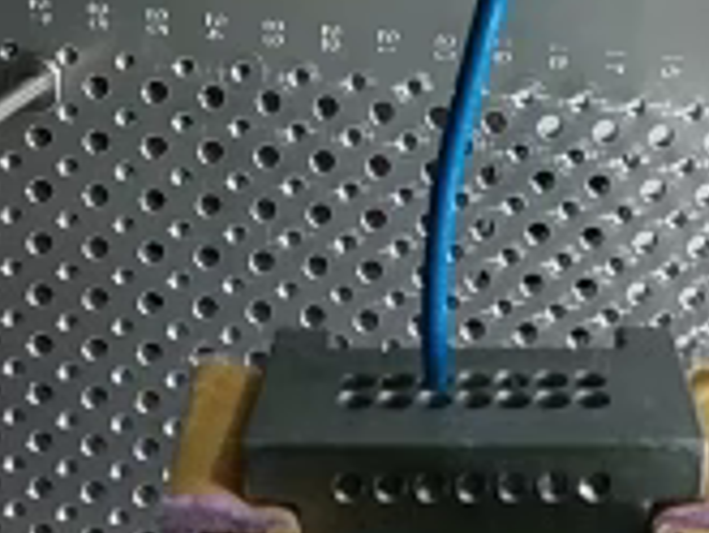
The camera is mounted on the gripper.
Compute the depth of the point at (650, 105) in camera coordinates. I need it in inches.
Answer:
17.6 inches.
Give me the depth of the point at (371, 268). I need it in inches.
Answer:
18.9 inches.
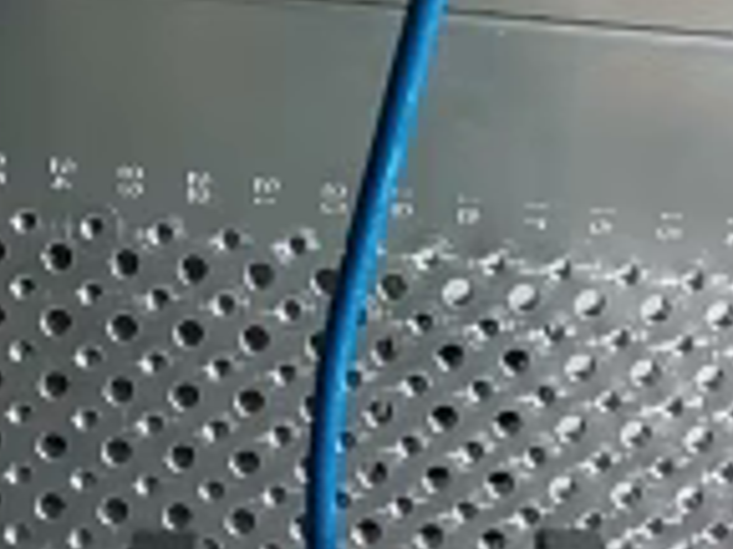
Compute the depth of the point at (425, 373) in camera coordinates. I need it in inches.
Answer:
18.4 inches.
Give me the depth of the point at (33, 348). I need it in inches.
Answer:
18.2 inches.
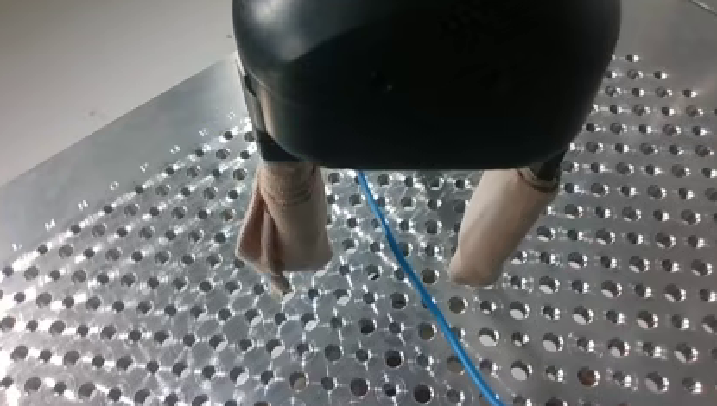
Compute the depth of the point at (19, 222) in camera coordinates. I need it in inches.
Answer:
12.0 inches.
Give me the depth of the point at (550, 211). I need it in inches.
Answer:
10.7 inches.
